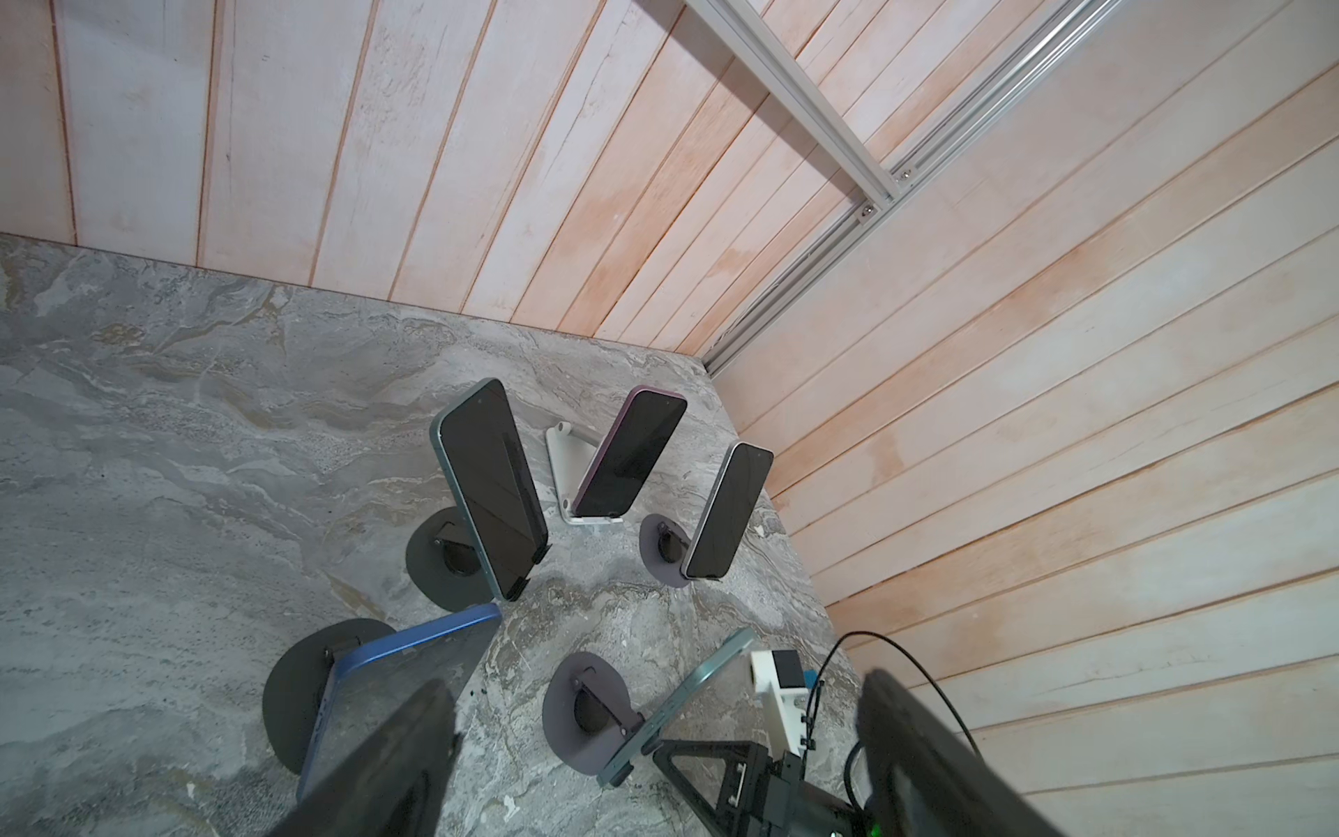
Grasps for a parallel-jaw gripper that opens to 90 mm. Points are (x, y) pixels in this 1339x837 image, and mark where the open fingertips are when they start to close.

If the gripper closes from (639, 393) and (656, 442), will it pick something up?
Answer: Yes

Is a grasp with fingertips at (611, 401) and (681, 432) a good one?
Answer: Yes

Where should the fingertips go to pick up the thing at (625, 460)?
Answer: [[611, 407], [682, 432]]

